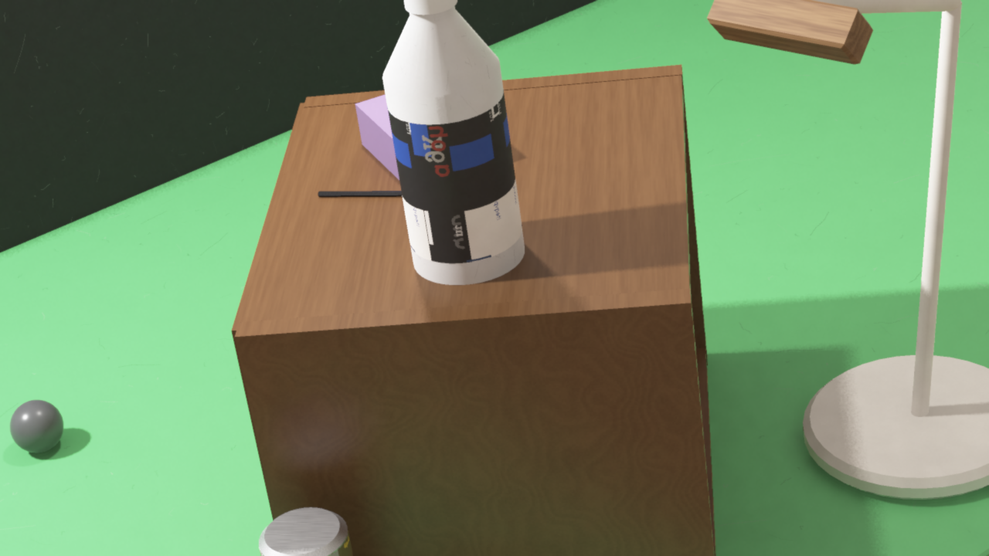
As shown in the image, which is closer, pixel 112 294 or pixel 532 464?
pixel 532 464

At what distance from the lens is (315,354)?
1.26 m

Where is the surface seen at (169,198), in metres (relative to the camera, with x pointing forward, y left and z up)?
(1.953, 0.294, 0.072)

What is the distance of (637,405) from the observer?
1.27 m

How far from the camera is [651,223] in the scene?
4.318 feet

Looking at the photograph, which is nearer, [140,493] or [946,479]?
[946,479]

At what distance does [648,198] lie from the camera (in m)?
1.34

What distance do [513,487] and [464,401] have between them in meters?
0.07

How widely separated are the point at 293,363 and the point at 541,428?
0.499ft

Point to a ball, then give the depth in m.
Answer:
(36, 425), 1.596 m

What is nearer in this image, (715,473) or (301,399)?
(301,399)

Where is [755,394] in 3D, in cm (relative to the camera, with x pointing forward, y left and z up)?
(157.0, -19.0, -8.5)

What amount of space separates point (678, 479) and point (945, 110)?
0.32 meters

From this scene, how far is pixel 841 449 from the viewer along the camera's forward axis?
1468mm

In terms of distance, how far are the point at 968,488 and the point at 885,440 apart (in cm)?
6.8

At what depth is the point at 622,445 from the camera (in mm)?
1285

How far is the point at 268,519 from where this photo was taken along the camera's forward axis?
1.51m

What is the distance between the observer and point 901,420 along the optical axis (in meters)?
1.49
